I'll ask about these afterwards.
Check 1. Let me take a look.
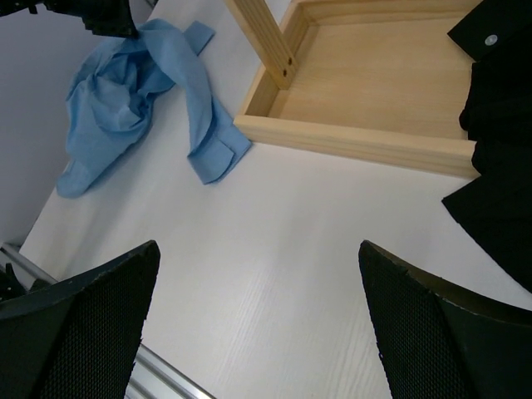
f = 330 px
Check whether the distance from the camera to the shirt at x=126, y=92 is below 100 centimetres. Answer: Yes.
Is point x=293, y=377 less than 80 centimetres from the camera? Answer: Yes.
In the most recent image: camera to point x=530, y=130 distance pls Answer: About 31.1 centimetres.
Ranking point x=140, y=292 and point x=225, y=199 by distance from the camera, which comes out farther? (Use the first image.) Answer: Point x=225, y=199.
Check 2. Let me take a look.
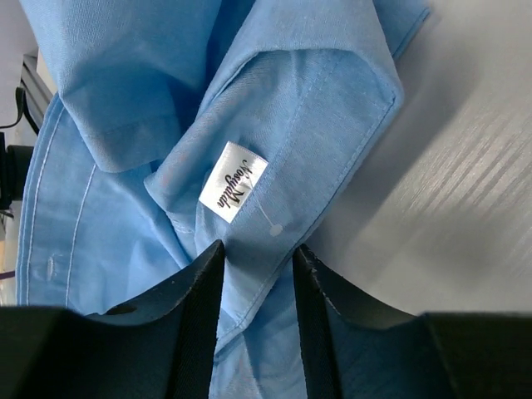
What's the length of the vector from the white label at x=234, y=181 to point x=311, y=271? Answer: About 4.8 centimetres.
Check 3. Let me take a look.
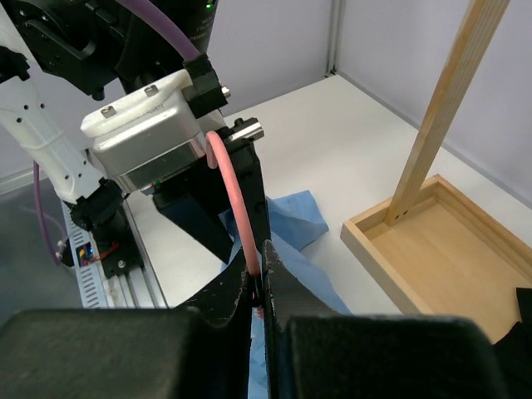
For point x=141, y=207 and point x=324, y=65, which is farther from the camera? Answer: Point x=324, y=65.
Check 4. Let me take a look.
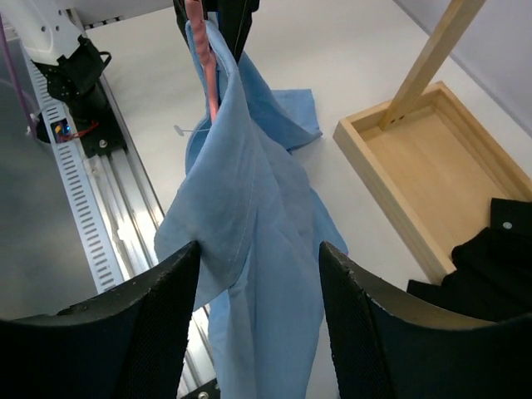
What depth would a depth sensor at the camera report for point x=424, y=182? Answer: About 58.2 centimetres.
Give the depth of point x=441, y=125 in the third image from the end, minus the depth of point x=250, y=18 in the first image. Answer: -27.4 centimetres.
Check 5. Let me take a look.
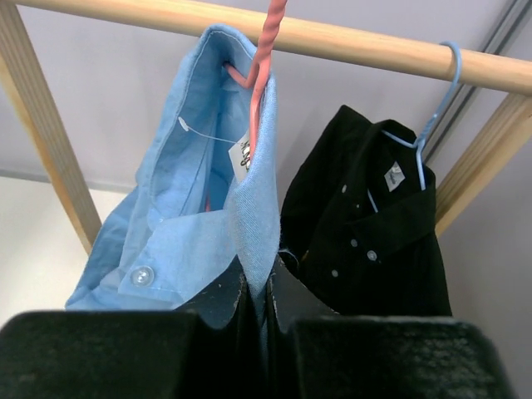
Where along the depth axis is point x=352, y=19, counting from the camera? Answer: About 54.6 centimetres.
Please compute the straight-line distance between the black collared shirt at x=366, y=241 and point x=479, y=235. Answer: About 28.7 centimetres.
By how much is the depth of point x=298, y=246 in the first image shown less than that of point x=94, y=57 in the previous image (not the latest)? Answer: 9.8 centimetres.
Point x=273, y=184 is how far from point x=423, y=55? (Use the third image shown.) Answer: About 46.8 centimetres.
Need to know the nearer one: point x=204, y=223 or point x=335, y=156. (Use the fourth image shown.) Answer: Point x=204, y=223.
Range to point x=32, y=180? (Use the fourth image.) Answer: About 54.0 centimetres.
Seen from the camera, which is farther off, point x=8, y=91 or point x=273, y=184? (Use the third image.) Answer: Point x=273, y=184.
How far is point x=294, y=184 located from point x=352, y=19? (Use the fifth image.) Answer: About 30.8 centimetres.
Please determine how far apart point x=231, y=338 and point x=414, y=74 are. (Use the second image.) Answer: About 14.2 centimetres.
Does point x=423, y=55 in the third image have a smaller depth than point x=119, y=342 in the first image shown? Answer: No.
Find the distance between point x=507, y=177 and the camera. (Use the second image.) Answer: About 11.5 centimetres.
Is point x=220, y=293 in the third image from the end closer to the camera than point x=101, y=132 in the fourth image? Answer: Yes.
